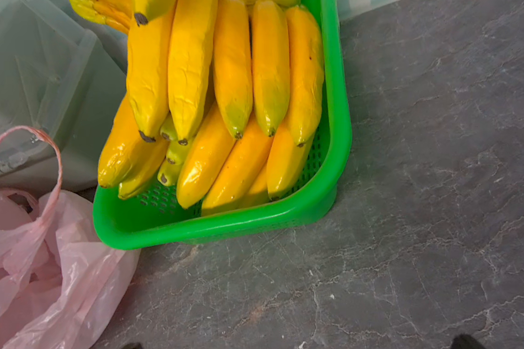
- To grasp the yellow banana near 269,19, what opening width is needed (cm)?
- I'd say 3.3 centimeters.
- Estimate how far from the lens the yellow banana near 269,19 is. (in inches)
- 11.7 inches.
